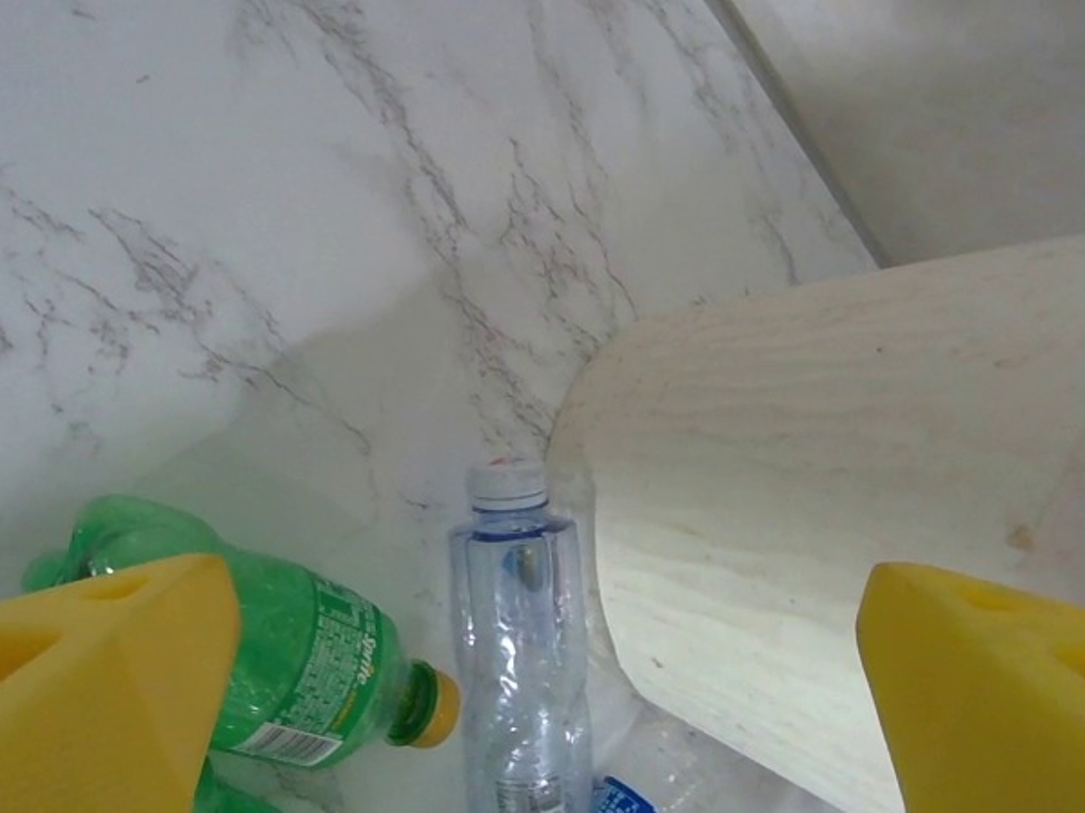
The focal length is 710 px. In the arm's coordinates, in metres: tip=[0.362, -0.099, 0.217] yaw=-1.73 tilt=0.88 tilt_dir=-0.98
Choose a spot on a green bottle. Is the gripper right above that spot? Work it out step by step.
Green bottle: pixel (322, 685)
Spot straight below the gripper: (170, 471)
Gap right in the picture ~ 0.032 m
Gap up in the picture ~ -0.065 m
Picture right, in the arm's axes = (cos(yaw), sin(yaw)) = (cos(-1.73), sin(-1.73)) = (-0.159, -0.987)
Picture up, in the arm's axes = (-sin(yaw), cos(yaw)) = (0.987, -0.159)
Move = gap right * picture right + gap up * picture up = 0.032 * (-0.159, -0.987) + (-0.065) * (0.987, -0.159) = (-0.069, -0.021) m
New position = tip + move = (0.362, -0.099) + (-0.069, -0.021) = (0.293, -0.120) m
Length of the move = sqrt((-0.069)**2 + (-0.021)**2) = 0.072 m
Lined up (within 0.02 m)? 0.072 >= 0.02, so no
